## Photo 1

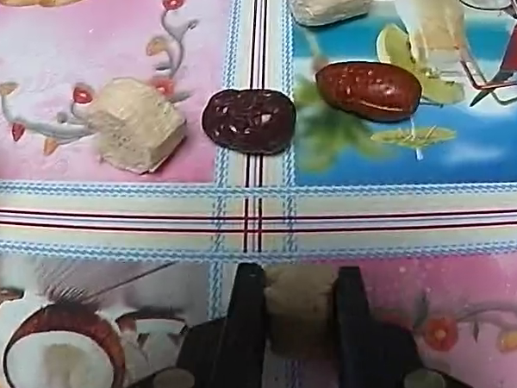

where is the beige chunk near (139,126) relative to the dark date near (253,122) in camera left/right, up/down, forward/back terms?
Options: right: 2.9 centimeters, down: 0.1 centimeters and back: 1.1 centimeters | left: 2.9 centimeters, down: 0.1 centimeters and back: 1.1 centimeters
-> left: 2.9 centimeters, down: 0.1 centimeters and back: 1.1 centimeters
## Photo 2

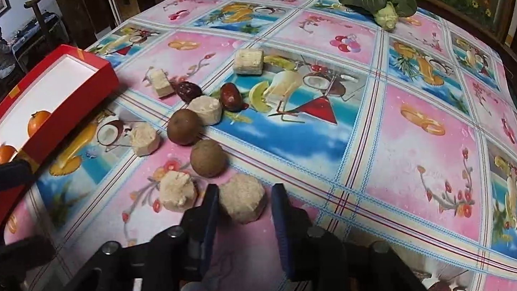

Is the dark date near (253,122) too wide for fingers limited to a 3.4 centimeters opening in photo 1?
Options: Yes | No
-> No
